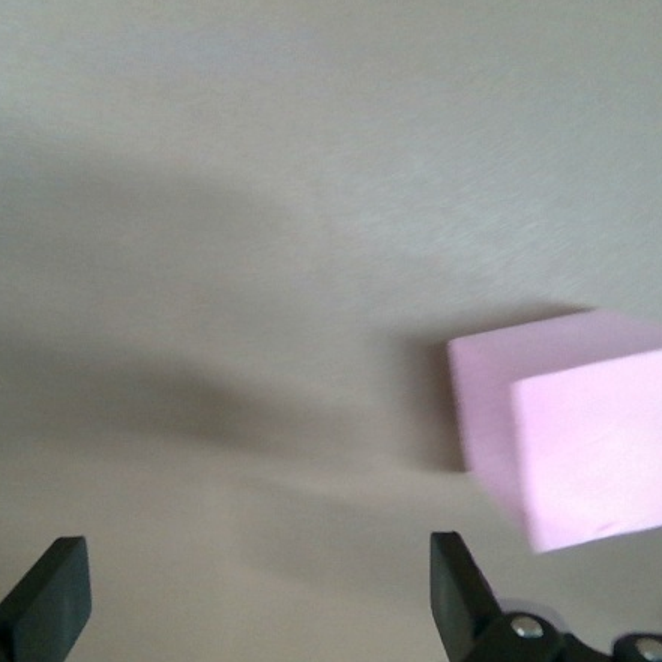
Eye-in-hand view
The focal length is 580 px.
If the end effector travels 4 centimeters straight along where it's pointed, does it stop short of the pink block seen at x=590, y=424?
No.
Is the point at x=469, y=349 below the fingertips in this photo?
No.
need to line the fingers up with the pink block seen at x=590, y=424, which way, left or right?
right
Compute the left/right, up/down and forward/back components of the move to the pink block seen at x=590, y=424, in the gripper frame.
Right 10.2 centimeters, up 2.8 centimeters, forward 1.9 centimeters.
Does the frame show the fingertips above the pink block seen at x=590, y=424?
No.
